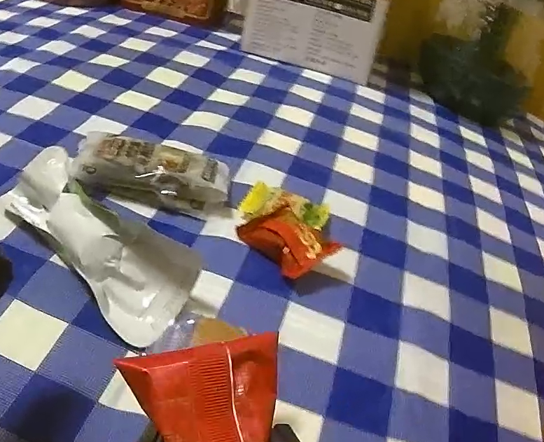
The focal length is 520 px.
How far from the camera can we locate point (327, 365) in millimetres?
212

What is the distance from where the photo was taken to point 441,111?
0.518 meters

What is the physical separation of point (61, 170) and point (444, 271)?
0.213 meters

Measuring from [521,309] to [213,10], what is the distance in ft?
1.433

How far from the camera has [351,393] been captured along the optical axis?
20.2 cm

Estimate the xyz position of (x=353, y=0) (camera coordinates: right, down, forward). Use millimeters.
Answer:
(81, -213, 469)

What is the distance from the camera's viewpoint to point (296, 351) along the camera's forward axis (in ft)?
0.701

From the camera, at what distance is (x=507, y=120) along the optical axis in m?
0.537

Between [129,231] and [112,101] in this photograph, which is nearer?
[129,231]

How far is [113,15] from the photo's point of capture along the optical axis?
52.5cm

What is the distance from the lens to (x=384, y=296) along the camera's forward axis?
25.8 centimetres

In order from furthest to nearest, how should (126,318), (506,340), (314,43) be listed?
(314,43), (506,340), (126,318)

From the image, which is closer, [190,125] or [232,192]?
[232,192]

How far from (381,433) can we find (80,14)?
0.511 m

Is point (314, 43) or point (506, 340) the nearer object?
point (506, 340)

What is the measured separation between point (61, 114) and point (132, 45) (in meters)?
0.159

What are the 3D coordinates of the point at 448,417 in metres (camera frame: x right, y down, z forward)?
(0.077, 0.081, 0.204)

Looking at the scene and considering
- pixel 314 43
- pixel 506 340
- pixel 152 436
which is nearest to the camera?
pixel 152 436

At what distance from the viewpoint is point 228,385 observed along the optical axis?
133 millimetres

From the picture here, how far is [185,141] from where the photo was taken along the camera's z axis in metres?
0.339

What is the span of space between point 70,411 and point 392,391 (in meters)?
0.130

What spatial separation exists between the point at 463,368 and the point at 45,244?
0.206 m

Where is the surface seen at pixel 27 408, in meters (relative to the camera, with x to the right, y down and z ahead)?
(-0.086, 0.064, 0.161)
